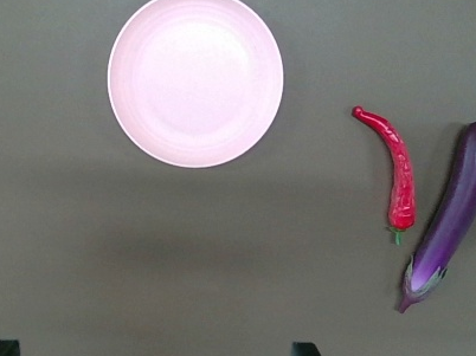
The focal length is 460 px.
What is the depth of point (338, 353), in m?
0.608
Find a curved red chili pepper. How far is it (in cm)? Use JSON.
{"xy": [401, 212], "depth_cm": 54.5}
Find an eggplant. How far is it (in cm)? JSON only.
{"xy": [470, 173], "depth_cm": 52.5}
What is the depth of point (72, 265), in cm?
58.9
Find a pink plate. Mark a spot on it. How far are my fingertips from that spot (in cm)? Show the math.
Where the fingertips would meet: at (157, 352), depth ≈ 16.4 cm
Pink plate: at (194, 62), depth ≈ 52.8 cm
Forward = object depth - fingertip depth = 52.8 - 16.4 = 36.4 cm
Right of the fingertips ≈ 2.0 cm
Down from the fingertips ≈ -19.7 cm
Distance = √(forward² + right² + down²) = √(36.4² + 2.0² + (-19.7)²) = 41.4 cm
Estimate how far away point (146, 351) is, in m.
0.612
